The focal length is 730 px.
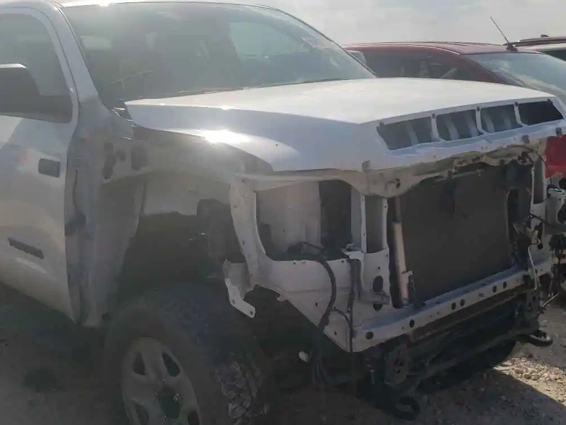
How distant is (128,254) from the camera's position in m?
3.11

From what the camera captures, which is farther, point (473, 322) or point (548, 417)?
point (548, 417)

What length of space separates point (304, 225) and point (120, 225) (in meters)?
0.94

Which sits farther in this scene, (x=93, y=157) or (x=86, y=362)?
(x=86, y=362)

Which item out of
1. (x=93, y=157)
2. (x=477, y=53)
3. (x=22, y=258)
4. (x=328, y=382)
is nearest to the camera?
(x=328, y=382)

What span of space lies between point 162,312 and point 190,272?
38 centimetres

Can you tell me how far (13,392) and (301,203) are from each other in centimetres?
224

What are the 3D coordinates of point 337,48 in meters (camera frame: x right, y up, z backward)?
(0.31, 0.95, -4.21)

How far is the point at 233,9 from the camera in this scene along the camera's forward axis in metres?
4.04

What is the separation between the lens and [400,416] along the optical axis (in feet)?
8.94

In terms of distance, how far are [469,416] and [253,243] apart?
1740mm

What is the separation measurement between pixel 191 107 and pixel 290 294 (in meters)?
0.89

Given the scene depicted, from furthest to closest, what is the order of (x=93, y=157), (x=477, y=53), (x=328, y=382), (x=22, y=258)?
1. (x=477, y=53)
2. (x=22, y=258)
3. (x=93, y=157)
4. (x=328, y=382)

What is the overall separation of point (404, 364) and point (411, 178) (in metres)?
0.67

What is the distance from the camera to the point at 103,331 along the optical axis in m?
3.32

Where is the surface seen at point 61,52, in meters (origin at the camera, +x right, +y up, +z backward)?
(-1.04, 0.75, -3.31)

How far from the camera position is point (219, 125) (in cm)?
267

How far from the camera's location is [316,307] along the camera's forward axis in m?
2.46

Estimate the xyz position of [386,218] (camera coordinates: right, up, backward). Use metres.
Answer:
(0.36, -0.02, -2.57)

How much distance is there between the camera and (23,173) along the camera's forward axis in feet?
11.1

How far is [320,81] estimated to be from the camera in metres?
3.71

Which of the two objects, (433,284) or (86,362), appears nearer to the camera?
(433,284)

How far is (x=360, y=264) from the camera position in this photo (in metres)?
2.51
